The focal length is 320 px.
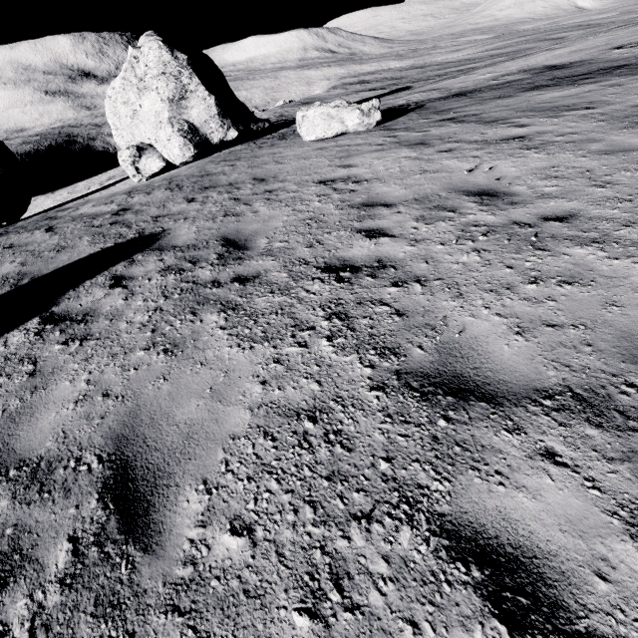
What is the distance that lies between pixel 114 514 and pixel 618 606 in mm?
2810

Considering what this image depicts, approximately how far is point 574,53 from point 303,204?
1860cm

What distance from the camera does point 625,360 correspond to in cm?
231

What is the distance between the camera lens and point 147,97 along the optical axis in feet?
51.9

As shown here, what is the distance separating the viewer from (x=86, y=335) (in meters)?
4.04

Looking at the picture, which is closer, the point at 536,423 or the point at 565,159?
the point at 536,423

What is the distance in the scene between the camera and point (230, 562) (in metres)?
1.82

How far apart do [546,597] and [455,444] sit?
31.2 inches

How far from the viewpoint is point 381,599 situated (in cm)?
157

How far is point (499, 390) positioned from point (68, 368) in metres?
4.30

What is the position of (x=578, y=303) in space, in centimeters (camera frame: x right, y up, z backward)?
(230, 14, -282)

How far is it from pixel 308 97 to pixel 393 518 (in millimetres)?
66400

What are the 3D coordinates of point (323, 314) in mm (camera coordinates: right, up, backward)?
(48, 48, -3447)

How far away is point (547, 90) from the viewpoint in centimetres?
1029

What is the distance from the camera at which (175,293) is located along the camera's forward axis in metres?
4.49

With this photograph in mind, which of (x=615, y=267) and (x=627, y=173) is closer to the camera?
(x=615, y=267)

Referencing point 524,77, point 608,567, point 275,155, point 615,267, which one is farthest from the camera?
point 524,77

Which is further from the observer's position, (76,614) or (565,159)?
(565,159)

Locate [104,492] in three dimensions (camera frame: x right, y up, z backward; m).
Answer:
(-1.55, -1.26, -2.30)

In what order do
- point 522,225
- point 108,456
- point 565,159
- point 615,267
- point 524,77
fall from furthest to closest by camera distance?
point 524,77
point 565,159
point 522,225
point 615,267
point 108,456

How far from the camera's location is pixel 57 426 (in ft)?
9.52

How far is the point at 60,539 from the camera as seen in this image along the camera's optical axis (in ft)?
6.89

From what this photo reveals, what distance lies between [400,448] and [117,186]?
23316mm
